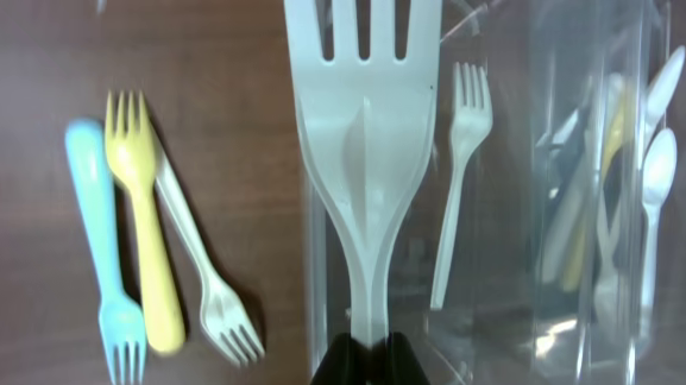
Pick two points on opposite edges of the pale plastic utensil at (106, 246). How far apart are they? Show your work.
Physical size ≈ 16.7 cm
Endpoints: (83, 118), (132, 383)
Size in pixels = √((132 - 83)² + (383 - 118)²) = 269 px
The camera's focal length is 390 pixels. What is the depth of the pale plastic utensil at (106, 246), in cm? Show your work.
Depth = focal length · physical size / size in pixels = 390 · 16.7 / 269 = 24.2 cm
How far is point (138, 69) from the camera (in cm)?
22.4
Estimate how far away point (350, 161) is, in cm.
9.2
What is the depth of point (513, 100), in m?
0.268
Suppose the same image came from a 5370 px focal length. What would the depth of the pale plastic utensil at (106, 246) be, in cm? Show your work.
Depth = focal length · physical size / size in pixels = 5370 · 16.7 / 269 = 333.4 cm
